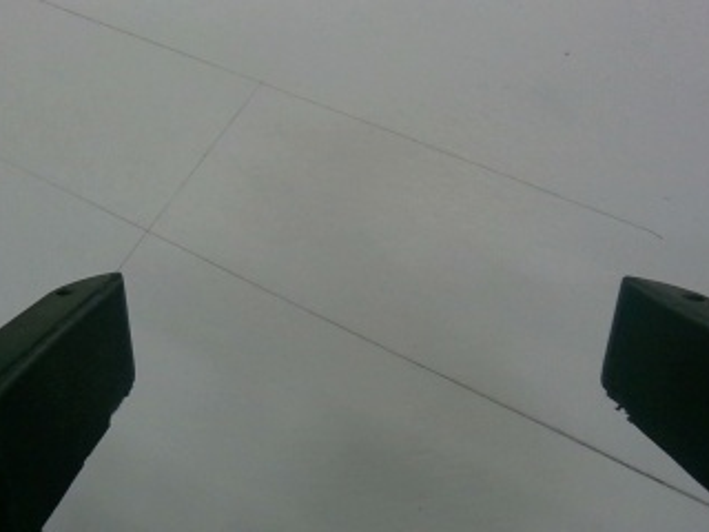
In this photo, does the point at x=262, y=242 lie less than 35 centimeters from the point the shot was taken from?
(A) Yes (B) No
(A) Yes
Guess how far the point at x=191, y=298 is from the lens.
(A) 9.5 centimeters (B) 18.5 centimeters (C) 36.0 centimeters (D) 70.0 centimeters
(B) 18.5 centimeters
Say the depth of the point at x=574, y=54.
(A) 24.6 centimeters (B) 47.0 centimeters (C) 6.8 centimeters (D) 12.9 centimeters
(A) 24.6 centimeters
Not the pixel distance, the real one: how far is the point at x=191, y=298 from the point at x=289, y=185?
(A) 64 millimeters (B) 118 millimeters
(A) 64 millimeters
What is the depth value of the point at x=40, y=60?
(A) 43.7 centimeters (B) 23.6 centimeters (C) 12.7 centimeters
(B) 23.6 centimeters
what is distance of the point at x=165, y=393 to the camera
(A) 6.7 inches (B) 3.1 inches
(A) 6.7 inches
